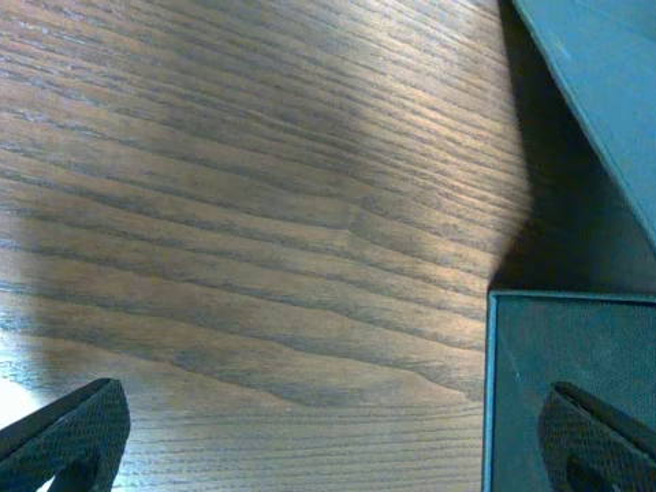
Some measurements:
Question: How far does the camera sit from the spot at pixel (520, 130)? No need to be exact.
Answer: Depth: 229 millimeters.

Question: What distance separates the spot at pixel (246, 294) from the camera? No need to be exact.
Answer: Roughly 162 millimeters from the viewpoint.

Question: What distance is the spot at pixel (114, 51) from the camera at? No need to be exact.
Answer: It's about 145 millimeters away.

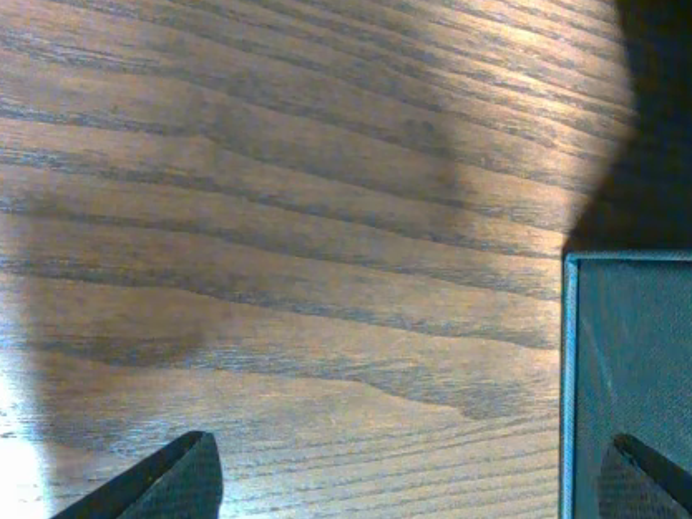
Question: How far does the camera sit from the spot at pixel (286, 12)? No need to be exact.
Answer: Depth: 127 millimeters.

Question: What distance separates the spot at pixel (314, 443) from the camera? No need to be exact.
Answer: Roughly 133 millimeters from the viewpoint.

Question: What distance is the spot at pixel (92, 229) from the camera at? No need to be exact.
Answer: It's about 115 millimeters away.

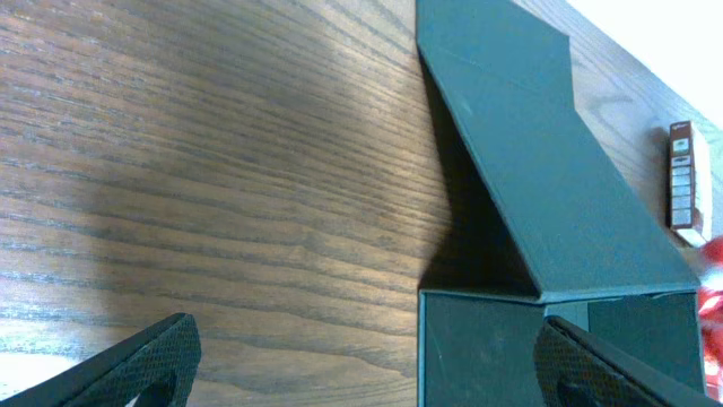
Question: How far does the camera sit from the spot at pixel (616, 322)? No need to be exact.
Answer: Depth: 299 millimeters.

Question: What distance separates the spot at pixel (687, 325) from the camera? No need to be exact.
Answer: Roughly 261 millimeters from the viewpoint.

Question: What distance is the spot at pixel (151, 17) from the camera at? No need to be exact.
Answer: It's about 162 millimeters away.

